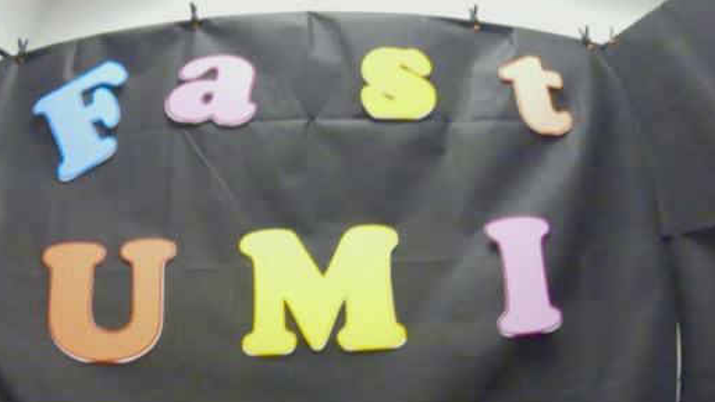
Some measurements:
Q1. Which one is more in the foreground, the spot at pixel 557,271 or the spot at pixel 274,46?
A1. The spot at pixel 557,271

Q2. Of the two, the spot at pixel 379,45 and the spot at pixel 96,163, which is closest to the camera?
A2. The spot at pixel 96,163

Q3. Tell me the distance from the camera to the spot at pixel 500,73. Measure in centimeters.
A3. 121.9 cm

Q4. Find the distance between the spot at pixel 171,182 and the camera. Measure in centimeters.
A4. 100.4 cm

